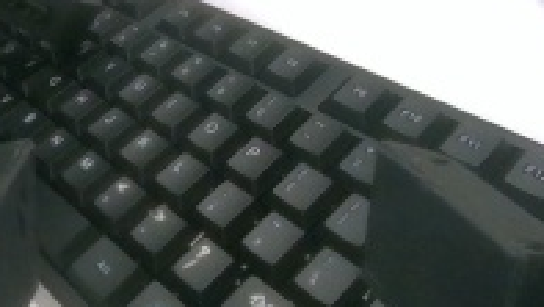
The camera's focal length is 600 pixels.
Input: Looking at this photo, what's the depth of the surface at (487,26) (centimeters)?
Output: 26 centimeters
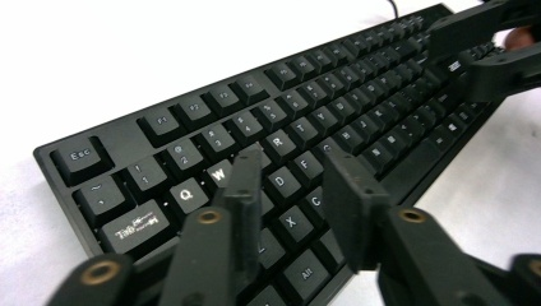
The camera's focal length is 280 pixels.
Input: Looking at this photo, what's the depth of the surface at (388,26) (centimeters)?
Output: 26 centimeters
